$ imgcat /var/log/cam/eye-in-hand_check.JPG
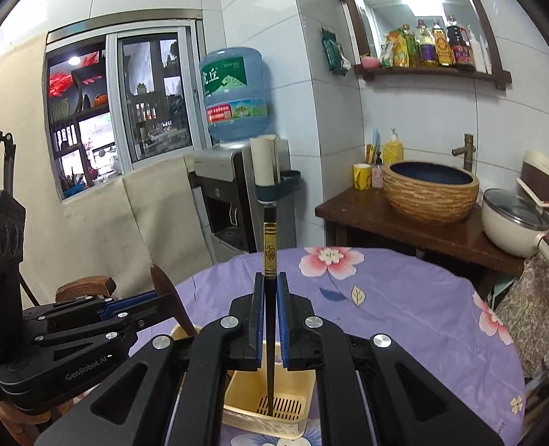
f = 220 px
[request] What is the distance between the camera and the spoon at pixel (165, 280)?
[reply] 0.149 meters
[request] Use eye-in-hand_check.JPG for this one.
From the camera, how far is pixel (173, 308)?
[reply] 0.143 meters
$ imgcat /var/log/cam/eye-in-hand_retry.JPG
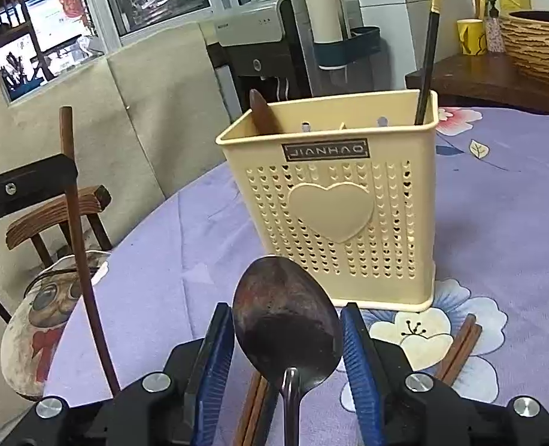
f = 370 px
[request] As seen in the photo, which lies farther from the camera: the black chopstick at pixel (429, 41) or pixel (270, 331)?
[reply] the black chopstick at pixel (429, 41)
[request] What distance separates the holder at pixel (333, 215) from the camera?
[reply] 0.242 meters
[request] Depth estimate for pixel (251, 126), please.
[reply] 0.274 meters
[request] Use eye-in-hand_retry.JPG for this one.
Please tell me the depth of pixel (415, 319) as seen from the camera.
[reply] 0.264 meters
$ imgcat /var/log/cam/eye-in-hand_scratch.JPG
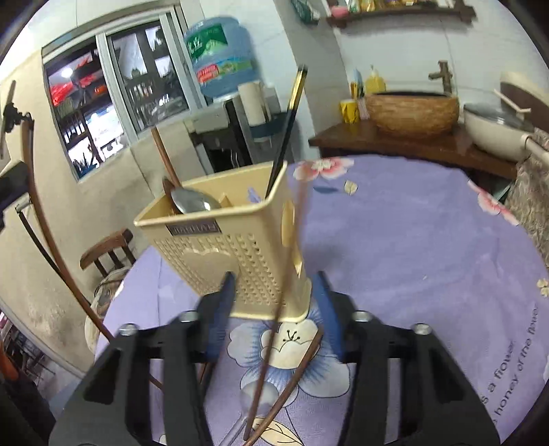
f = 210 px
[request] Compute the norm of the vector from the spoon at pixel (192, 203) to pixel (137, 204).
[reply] 0.890 meters
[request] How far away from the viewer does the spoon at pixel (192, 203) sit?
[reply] 0.180 meters
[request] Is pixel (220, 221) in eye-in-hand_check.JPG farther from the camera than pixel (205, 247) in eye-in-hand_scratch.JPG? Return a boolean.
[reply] true
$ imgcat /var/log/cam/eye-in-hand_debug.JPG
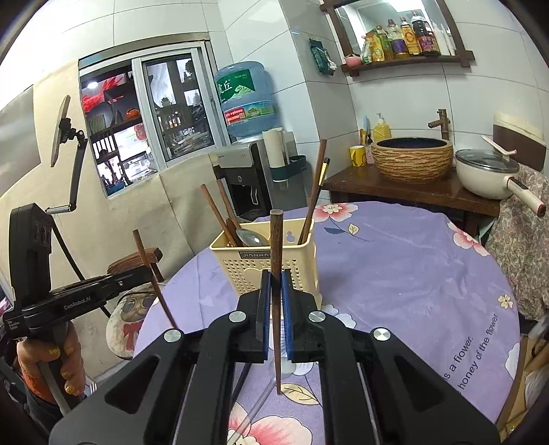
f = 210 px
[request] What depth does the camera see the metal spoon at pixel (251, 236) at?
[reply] 0.303 meters
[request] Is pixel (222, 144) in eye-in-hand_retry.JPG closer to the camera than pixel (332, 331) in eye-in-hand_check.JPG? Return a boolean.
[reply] false
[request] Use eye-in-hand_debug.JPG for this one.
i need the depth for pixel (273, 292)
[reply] 0.117 meters
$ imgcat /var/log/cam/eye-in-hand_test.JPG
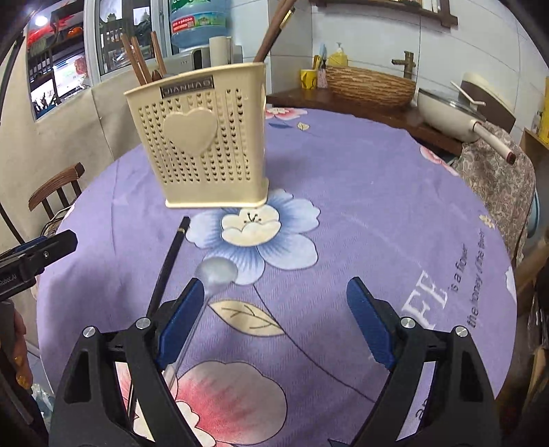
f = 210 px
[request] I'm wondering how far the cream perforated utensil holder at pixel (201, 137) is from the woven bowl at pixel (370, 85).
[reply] 0.668 meters
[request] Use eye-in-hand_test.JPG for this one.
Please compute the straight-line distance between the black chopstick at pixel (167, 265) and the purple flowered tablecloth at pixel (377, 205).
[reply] 0.240 meters
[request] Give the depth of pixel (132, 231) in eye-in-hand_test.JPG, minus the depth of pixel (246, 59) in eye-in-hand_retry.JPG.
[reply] -0.744 meters
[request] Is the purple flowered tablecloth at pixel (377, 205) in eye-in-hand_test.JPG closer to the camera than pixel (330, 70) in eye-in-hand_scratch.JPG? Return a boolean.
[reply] true
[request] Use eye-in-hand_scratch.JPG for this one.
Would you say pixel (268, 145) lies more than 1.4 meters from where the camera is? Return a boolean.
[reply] false
